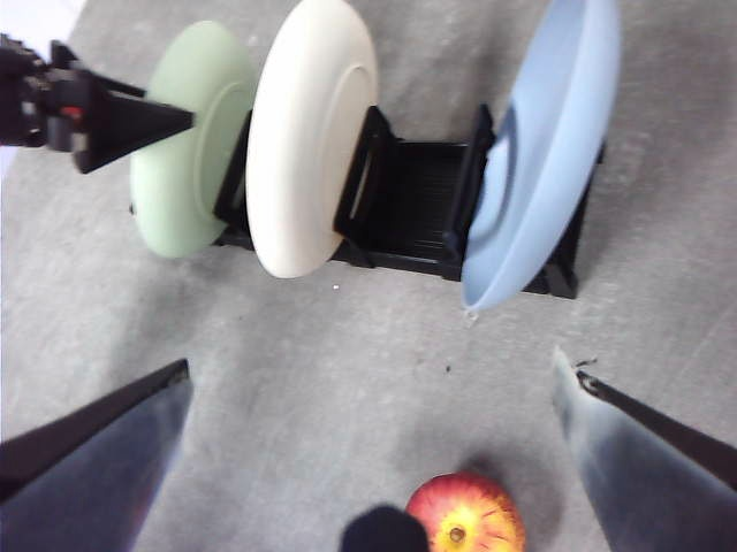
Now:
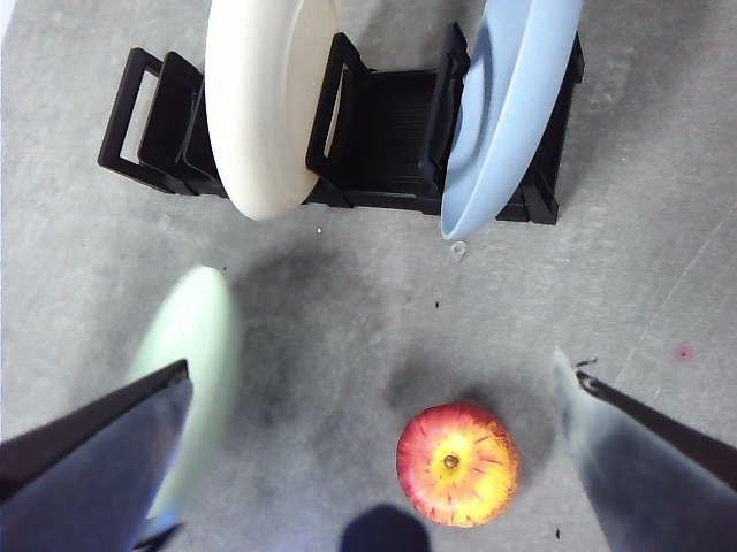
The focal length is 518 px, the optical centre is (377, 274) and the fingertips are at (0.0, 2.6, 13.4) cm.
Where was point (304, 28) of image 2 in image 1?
[343, 102]
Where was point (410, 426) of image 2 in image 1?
[417, 494]
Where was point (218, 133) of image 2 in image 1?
[255, 195]
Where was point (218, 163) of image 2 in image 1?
[250, 219]
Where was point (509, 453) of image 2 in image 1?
[516, 529]
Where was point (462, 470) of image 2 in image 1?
[467, 545]
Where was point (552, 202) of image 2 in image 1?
[571, 277]
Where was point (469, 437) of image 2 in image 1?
[476, 510]
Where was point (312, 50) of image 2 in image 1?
[348, 121]
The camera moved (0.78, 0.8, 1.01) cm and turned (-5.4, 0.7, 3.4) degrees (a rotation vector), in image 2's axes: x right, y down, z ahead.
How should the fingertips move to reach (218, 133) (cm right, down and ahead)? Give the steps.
In image 1: (255, 195)
Lens distortion: small, but the parallax is too slight for a reliable depth
Depth by eye ≈ 27.9 cm
Right of the camera = (x - centre x) · depth / focal length = (218 - 377) · 27.9 / 518 = -8.6 cm
Down from the camera = (y - centre y) · depth / focal length = (133 - 274) · 27.9 / 518 = -7.6 cm
From the fingertips = (right, down, depth) - fingertips = (-8.6, -7.6, 27.9) - (0.0, 2.6, 13.4) = (-8.6, -10.2, 14.5) cm
Between the fingers? no
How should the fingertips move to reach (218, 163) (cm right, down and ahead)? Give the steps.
In image 1: (250, 219)
Lens distortion: small
With the camera's turn undone = (250, 219) rotated by (5.4, -0.7, -3.4) degrees = (237, 177)
Disparity in x = 237 - 218 = 19 px
Pixels from centre = 237 - 377 = -140 px
Depth = (focal length · move right - pixels from centre · move ahead) / disparity = (518 · 0.78 - (-140) · 1.01) / 19 = (404.04 - (-141.4)) / 19 = 545.44 / 19 = 28.7 cm
Right of the camera = (x - centre x) · depth / focal length = (218 - 377) · 28.7 / 518 = -8.8 cm
Down from the camera = (y - centre y) · depth / focal length = (163 - 274) · 28.7 / 518 = -6.1 cm
From the fingertips = (right, down, depth) - fingertips = (-8.8, -6.1, 28.7) - (0.0, 2.6, 13.4) = (-8.8, -8.7, 15.3) cm
Between the fingers? no
